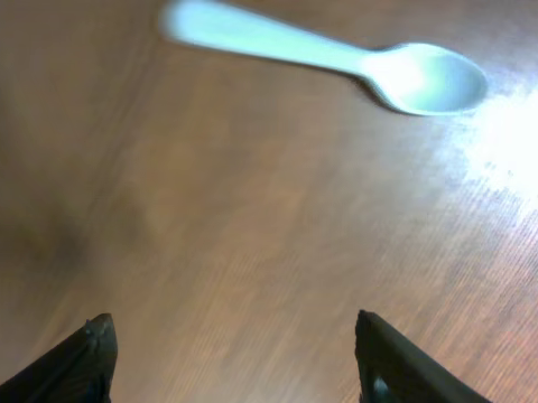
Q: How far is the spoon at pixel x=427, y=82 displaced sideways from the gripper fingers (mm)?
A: The lateral move that lines the hand up with the spoon at pixel x=427, y=82 is 102 mm right.
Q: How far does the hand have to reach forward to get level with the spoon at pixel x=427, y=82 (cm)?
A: Along the tool axis, the spoon at pixel x=427, y=82 sits beyond the tool tip by 12.2 cm.
